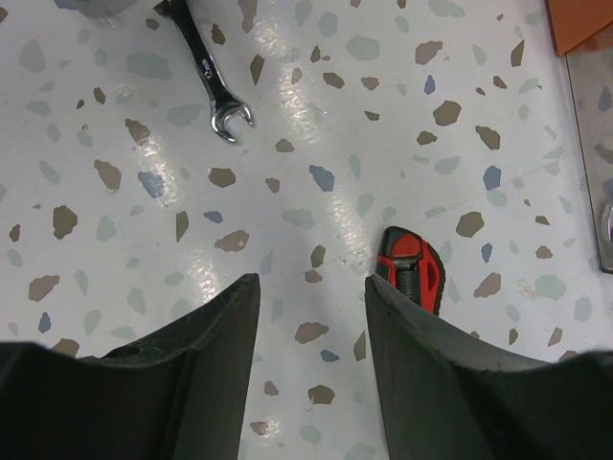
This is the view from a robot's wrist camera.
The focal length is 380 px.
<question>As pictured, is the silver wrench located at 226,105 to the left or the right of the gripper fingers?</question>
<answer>left</answer>
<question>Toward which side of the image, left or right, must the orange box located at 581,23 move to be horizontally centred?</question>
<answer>left</answer>
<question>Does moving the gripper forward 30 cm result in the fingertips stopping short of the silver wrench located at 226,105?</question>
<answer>No.</answer>
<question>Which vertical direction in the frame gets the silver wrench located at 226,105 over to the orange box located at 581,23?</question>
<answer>up</answer>
